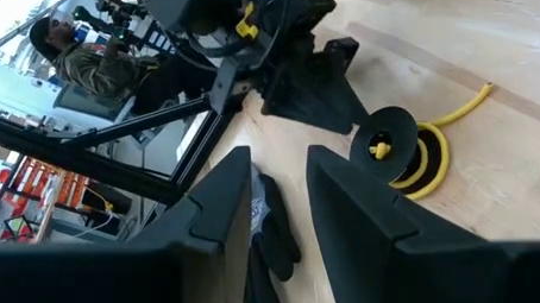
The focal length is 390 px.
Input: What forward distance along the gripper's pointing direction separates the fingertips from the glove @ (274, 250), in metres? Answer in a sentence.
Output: Along the tool axis, the glove @ (274, 250) sits beyond the tool tip by 0.19 metres.
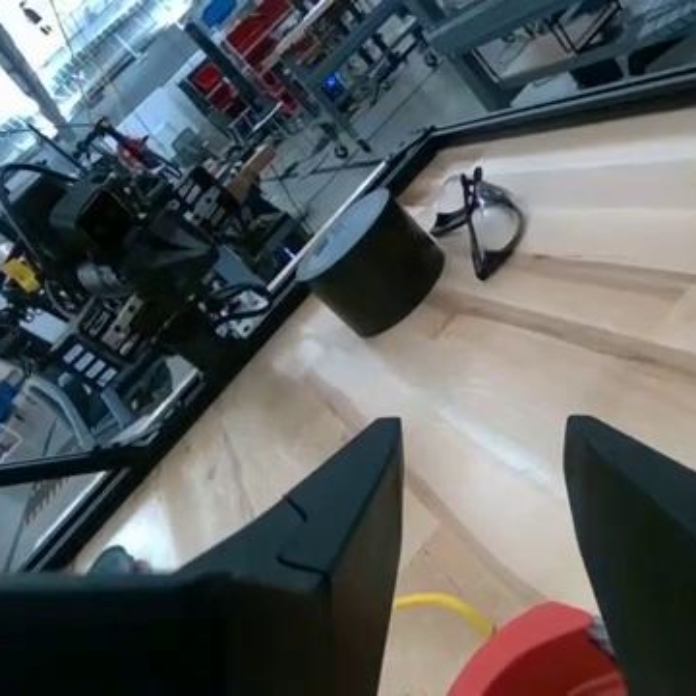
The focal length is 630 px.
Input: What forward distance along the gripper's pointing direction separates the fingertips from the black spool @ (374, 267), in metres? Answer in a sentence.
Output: Along the tool axis, the black spool @ (374, 267) sits beyond the tool tip by 0.38 metres.
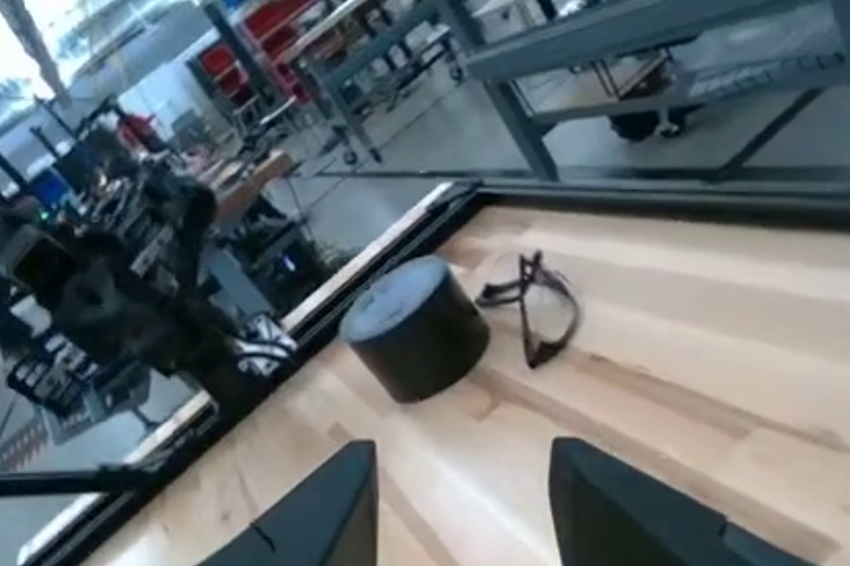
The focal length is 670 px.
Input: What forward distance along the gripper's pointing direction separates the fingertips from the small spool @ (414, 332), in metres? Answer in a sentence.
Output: Along the tool axis, the small spool @ (414, 332) sits beyond the tool tip by 0.39 metres.
